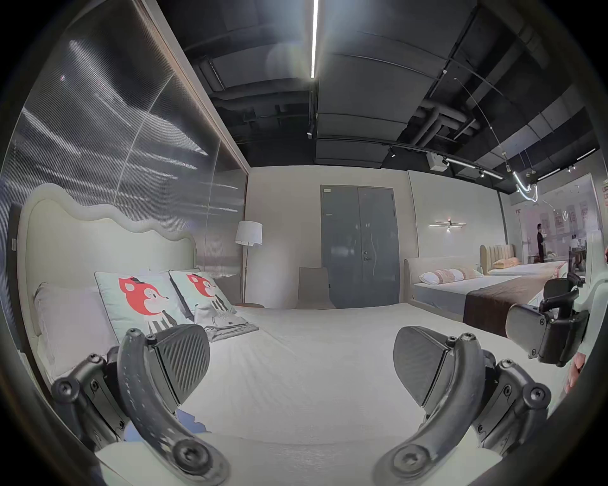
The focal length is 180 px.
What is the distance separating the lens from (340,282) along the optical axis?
298.0 centimetres

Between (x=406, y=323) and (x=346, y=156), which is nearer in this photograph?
(x=406, y=323)

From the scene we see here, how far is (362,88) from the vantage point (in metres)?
1.458

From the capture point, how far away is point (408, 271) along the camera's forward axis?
111.06 inches

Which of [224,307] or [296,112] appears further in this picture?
[296,112]

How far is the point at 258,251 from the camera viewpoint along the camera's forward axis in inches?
120.52

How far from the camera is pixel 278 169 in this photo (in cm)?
327.7

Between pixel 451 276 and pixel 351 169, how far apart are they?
2.679 meters

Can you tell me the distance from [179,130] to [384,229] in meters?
3.337

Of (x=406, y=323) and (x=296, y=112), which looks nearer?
(x=406, y=323)

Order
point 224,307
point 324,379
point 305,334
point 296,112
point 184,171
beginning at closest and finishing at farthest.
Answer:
point 324,379, point 305,334, point 224,307, point 184,171, point 296,112

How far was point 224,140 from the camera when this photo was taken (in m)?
2.126

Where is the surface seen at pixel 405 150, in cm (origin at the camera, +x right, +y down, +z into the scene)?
(226.4, -206.9, 329.8)

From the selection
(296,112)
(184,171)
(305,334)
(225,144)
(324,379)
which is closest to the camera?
(324,379)

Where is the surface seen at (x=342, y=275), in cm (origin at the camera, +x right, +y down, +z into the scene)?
(64.4, 55.8, 299.5)

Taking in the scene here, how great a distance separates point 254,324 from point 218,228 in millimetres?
1592

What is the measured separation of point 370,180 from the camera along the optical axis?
3198 millimetres

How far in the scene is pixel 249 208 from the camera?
125.18 inches

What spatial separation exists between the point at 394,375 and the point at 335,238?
2.705 m

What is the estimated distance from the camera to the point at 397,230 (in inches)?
120.69

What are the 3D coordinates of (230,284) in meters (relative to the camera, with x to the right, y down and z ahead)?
(-1.085, 0.620, 2.457)

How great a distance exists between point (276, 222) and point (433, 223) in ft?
10.198

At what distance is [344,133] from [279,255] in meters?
2.237
